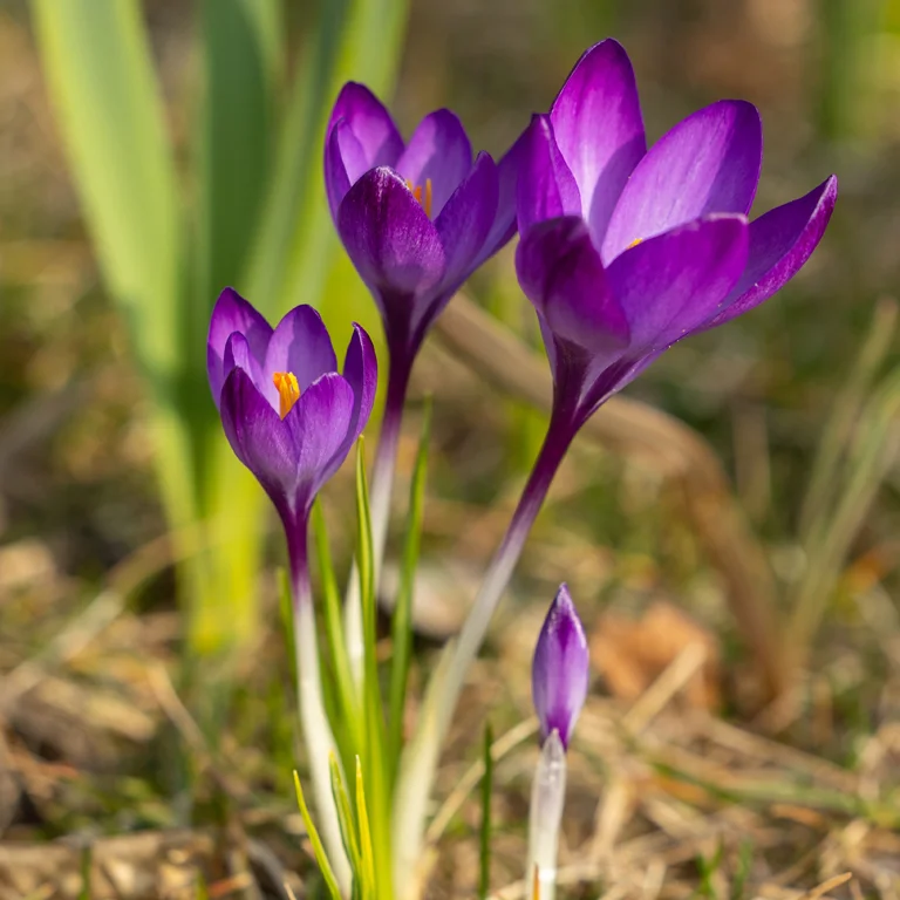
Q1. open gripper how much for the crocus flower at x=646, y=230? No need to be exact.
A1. I'd put it at 5 centimetres.

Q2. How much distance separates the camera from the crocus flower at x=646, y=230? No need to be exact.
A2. Maybe 25 centimetres.

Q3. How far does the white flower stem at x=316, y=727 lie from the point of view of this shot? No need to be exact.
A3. Somewhere near 27 centimetres.

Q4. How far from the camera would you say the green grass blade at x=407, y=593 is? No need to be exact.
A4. Estimated at 28 centimetres.

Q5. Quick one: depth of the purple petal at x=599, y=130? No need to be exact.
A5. Maybe 25 centimetres.

